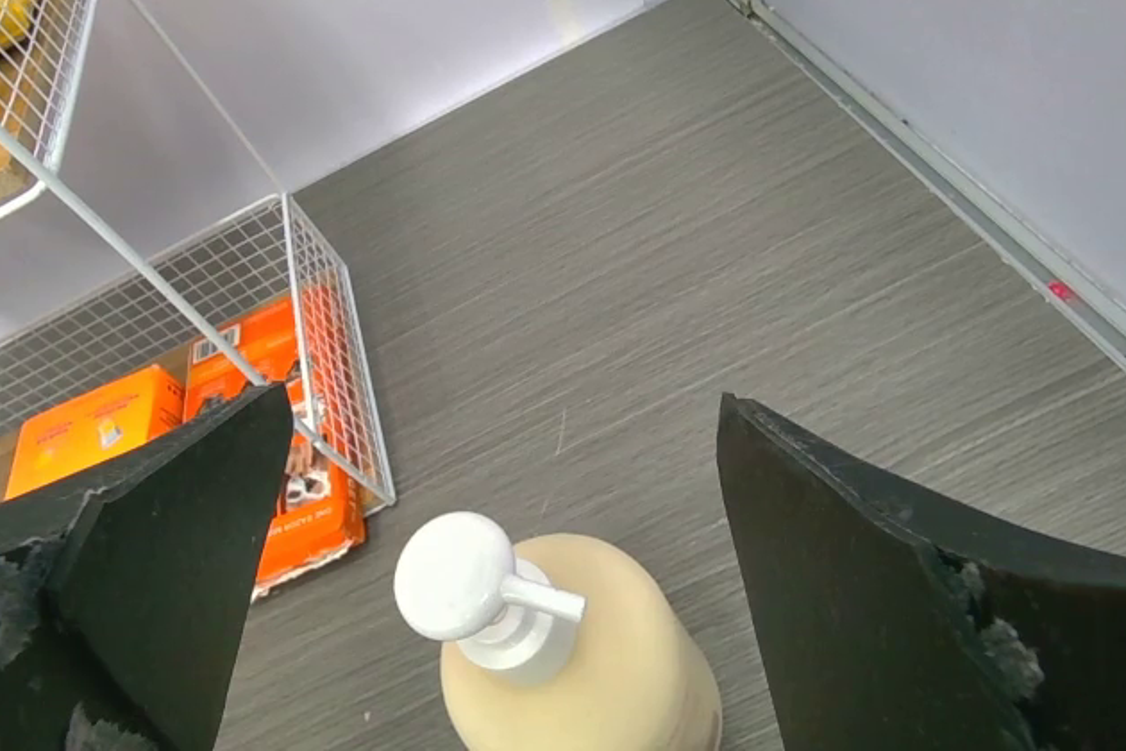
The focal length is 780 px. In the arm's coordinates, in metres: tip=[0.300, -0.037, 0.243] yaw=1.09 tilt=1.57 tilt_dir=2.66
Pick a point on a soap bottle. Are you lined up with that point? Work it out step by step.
Soap bottle: pixel (574, 669)
Where the gripper would land if it went straight down: (644, 605)
Offset right in the image: about -0.018 m
Offset up in the image: about -0.020 m
Image right, in the arm's axes = (cos(yaw), sin(yaw)) = (cos(1.09), sin(1.09)) = (0.462, 0.887)
Image up, in the arm's axes = (-sin(yaw), cos(yaw)) = (-0.887, 0.462)
Move = offset right * image right + offset up * image up = -0.018 * (0.462, 0.887) + (-0.020) * (-0.887, 0.462) = (0.009, -0.025) m
New position = tip + move = (0.300, -0.037) + (0.009, -0.025) = (0.309, -0.062) m
Length of the move = sqrt(0.009^2 + (-0.025)^2) = 0.027 m
Lined up (within 0.02 m)? 0.027 >= 0.02, so no
